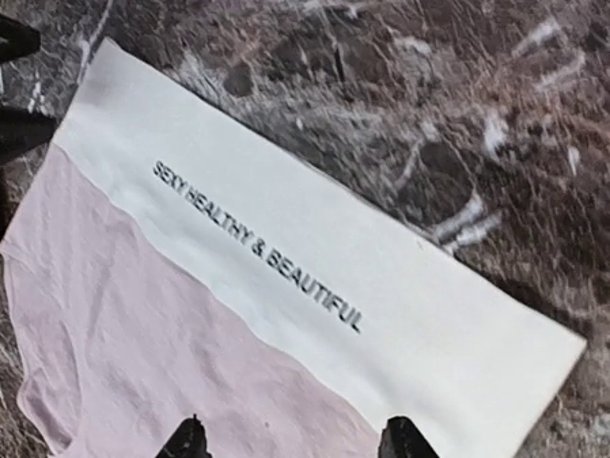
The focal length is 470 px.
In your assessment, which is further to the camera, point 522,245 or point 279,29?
point 279,29

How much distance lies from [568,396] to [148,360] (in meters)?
0.203

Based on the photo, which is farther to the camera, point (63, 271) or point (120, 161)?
point (63, 271)

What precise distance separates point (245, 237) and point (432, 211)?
8.3 centimetres

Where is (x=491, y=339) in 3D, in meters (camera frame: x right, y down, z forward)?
(0.069, 0.041, 0.161)

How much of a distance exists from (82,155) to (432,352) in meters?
0.221

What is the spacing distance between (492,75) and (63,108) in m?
0.250

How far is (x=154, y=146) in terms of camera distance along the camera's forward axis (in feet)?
0.746

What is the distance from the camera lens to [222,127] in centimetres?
20.9

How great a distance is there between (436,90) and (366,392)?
12.3 cm

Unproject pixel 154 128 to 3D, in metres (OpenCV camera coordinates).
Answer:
(-0.078, -0.052, 0.228)

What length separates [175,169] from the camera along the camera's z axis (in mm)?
222

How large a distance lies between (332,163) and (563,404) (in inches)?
5.20

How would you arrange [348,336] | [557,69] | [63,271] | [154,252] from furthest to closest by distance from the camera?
[63,271] → [154,252] → [348,336] → [557,69]

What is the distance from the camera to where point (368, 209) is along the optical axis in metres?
0.181

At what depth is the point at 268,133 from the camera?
19.9cm

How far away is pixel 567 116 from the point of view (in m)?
0.146

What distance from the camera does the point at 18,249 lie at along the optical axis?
0.956 feet

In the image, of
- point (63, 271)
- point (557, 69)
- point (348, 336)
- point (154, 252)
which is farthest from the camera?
point (63, 271)

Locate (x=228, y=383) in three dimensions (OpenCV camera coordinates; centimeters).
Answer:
(-3.6, 7.4, 21.2)

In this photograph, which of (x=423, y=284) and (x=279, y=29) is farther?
(x=279, y=29)

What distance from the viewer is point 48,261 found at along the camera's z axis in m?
0.274

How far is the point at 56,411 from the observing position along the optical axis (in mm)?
281
